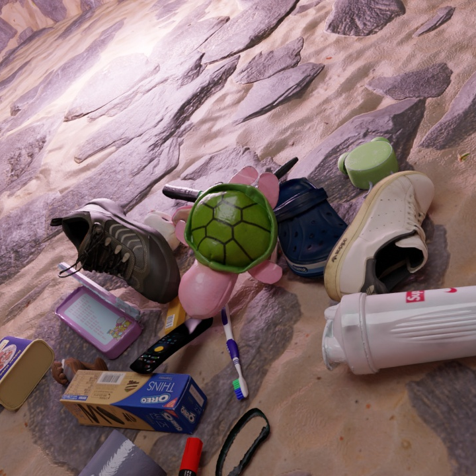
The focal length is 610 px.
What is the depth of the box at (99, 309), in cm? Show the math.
Edge pixels: (71, 275), (141, 332)
Actual span across the view ~ 15.0 cm
Apparent span = sqrt((141 - 71)**2 + (332 - 275)**2) = 90 px
Distance = focal length * actual span / apparent span = 610 * 15.0 / 90 = 101.7 cm
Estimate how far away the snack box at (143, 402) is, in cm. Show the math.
Edge pixels: (61, 396), (206, 405)
Actual span across the view ~ 19.7 cm
Apparent span = sqrt((206 - 61)**2 + (405 - 396)**2) = 145 px
Distance = focal length * actual span / apparent span = 610 * 19.7 / 145 = 82.9 cm
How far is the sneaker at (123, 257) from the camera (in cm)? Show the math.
Edge pixels: (51, 218), (172, 300)
Actual span across the view ~ 22.8 cm
Apparent span = sqrt((172 - 51)**2 + (300 - 218)**2) = 146 px
Distance = focal length * actual span / apparent span = 610 * 22.8 / 146 = 95.3 cm
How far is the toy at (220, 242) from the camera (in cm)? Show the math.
Edge pixels: (273, 174), (191, 318)
Actual span across the view ~ 24.4 cm
Apparent span = sqrt((273 - 191)**2 + (318 - 174)**2) = 166 px
Distance = focal length * actual span / apparent span = 610 * 24.4 / 166 = 89.7 cm
